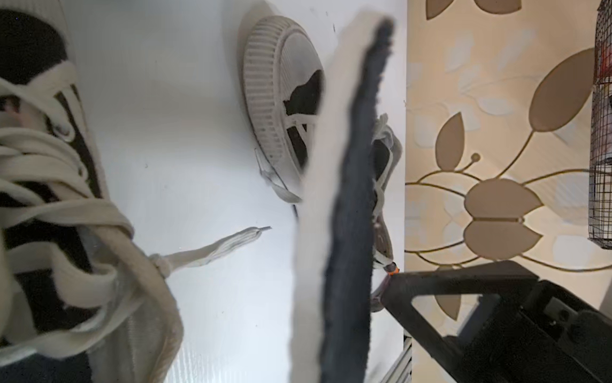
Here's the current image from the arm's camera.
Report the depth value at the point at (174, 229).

23.2 cm

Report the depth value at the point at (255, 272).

30.2 cm

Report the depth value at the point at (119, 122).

20.3 cm

